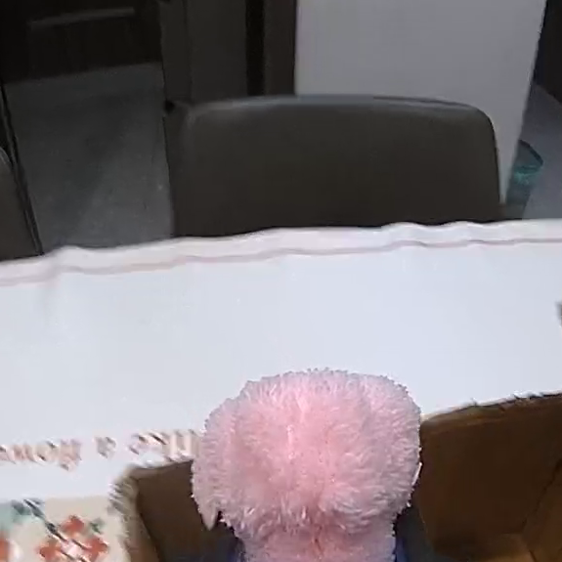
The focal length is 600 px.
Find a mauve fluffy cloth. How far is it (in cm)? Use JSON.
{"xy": [307, 463], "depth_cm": 8.8}
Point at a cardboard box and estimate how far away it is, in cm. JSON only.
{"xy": [513, 490], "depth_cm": 32.8}
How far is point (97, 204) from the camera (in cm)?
197.4
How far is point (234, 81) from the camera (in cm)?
143.4
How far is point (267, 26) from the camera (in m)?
1.187
